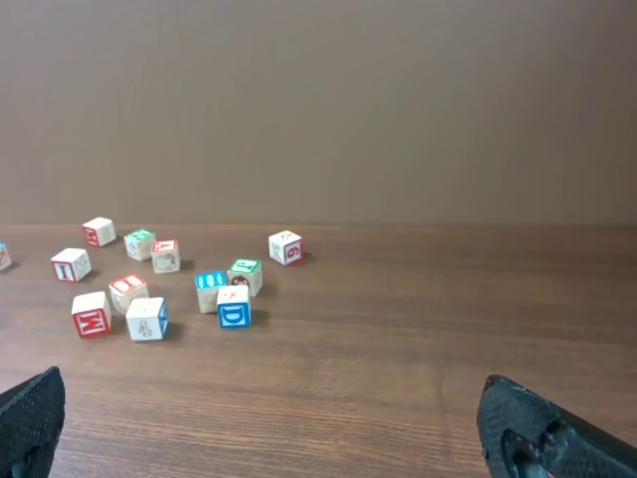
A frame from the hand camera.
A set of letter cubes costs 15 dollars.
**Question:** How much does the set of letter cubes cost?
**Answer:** 15 dollars

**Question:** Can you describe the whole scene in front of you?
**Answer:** A brown wood-grain surface stretches back to a plain greyish-beige wall. Small white cubes with red, blue and green printing are grouped mostly on the left, while the right side is largely empty. The dark tips of my gripper show at the lower left and lower right.

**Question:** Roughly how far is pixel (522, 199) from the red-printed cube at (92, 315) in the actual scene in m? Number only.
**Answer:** 0.55

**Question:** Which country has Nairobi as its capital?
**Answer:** Kenya

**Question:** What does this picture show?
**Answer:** Several small letter cubes are scattered on a brown wood-grain surface in front of a plain wall, with dark gripper fingers at the lower corners.

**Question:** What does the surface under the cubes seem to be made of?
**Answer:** Wood, or something wood-look

